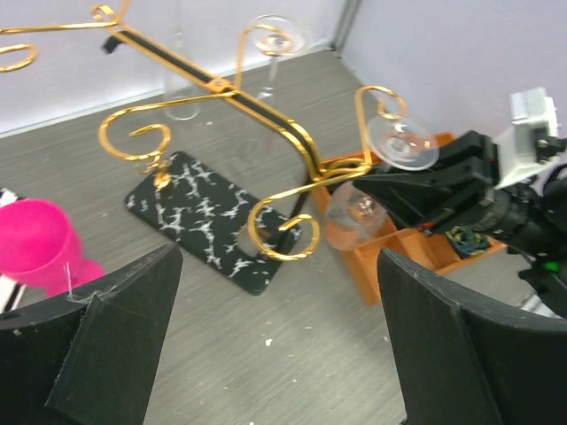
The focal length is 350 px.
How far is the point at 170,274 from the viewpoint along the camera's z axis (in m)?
0.135

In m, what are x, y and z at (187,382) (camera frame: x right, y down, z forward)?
(-0.126, 0.221, 0.454)

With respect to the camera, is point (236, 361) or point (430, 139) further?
point (236, 361)

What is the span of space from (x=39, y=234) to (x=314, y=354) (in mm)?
390

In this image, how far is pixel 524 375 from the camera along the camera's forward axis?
6.0cm

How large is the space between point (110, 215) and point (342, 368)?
1.388 ft

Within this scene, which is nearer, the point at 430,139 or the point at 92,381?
the point at 92,381

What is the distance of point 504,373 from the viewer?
2.55 inches

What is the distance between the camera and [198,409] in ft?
1.448

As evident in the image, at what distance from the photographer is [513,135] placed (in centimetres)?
29.9

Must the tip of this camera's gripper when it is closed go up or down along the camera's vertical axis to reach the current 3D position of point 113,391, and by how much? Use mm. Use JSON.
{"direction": "down", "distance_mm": 30}

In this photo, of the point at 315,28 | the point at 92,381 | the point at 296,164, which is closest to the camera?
the point at 92,381

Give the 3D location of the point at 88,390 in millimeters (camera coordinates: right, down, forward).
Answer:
(-45, 41, 79)

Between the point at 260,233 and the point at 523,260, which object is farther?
the point at 523,260

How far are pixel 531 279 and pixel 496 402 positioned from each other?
1.136 ft

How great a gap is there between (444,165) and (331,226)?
154 millimetres

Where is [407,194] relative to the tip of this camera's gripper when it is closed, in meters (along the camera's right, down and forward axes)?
(0.126, -0.037, 0.198)

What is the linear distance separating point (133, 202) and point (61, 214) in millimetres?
178

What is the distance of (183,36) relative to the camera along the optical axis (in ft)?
2.121

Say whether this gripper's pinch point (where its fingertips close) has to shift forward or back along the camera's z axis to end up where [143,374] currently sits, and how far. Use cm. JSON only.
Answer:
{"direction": "back", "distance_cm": 4.0}

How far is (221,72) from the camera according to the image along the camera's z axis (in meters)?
0.753

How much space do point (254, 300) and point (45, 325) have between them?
0.473 m

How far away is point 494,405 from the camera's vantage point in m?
0.071

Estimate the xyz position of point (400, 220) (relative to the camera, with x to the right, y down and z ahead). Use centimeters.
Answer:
(12.5, 0.6, 37.1)

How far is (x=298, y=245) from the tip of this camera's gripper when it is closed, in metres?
0.437

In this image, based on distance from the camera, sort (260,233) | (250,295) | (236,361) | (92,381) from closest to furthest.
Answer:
(92,381) < (236,361) < (250,295) < (260,233)

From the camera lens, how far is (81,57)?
1.861 feet
